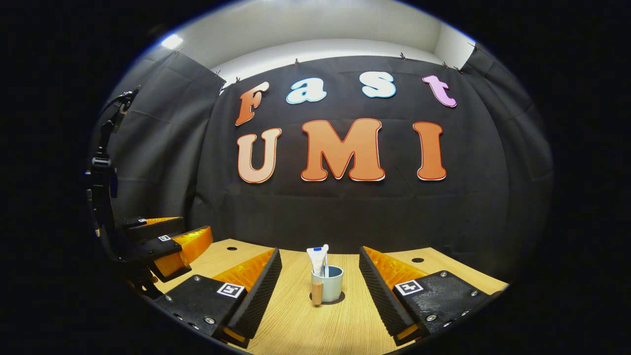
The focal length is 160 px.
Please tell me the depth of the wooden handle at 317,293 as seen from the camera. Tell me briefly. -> Depth: 27cm.
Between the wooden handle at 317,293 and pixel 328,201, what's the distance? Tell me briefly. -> Best guess: 48cm.
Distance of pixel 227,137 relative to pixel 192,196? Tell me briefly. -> That's roughly 52cm.
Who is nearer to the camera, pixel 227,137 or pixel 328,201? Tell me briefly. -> Should be pixel 328,201.
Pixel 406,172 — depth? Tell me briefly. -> I'd estimate 62cm.
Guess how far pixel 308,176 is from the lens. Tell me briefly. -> Approximately 73cm.
